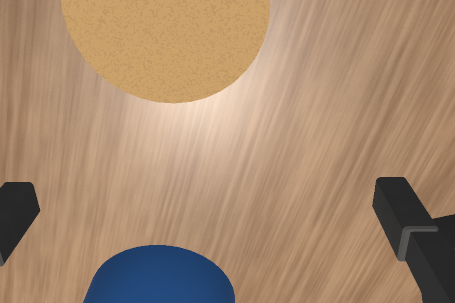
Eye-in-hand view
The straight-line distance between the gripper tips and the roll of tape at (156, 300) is 5 inches.
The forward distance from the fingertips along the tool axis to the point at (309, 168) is 4 inches.
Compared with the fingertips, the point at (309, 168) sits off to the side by 2 inches right.
